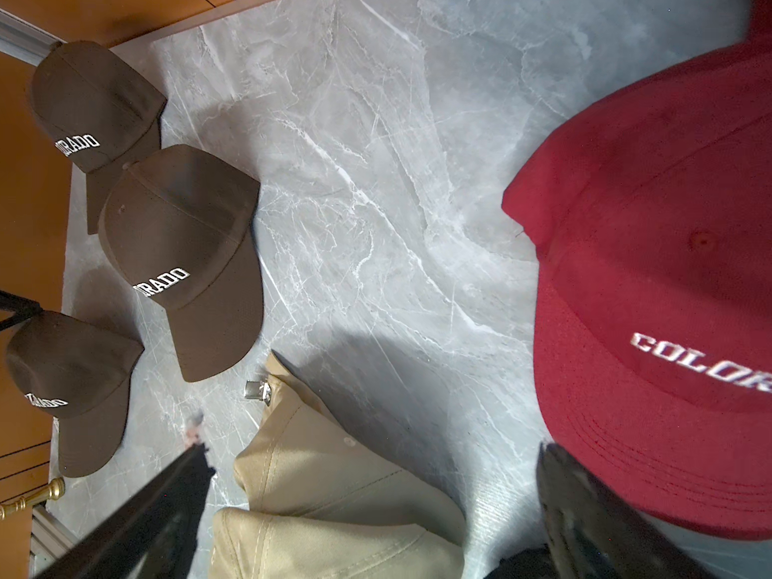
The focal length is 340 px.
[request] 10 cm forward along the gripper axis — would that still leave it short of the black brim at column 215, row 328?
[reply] yep
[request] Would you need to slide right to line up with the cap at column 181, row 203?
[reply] nope
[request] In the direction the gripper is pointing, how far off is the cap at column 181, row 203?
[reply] 23.3 cm
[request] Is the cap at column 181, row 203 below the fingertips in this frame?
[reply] nope
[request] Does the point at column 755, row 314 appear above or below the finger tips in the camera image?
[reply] above
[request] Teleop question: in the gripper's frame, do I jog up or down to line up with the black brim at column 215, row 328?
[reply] down
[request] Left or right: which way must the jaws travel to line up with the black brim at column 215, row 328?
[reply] left
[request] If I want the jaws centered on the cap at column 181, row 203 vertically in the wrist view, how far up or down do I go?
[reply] up: 0.5 cm
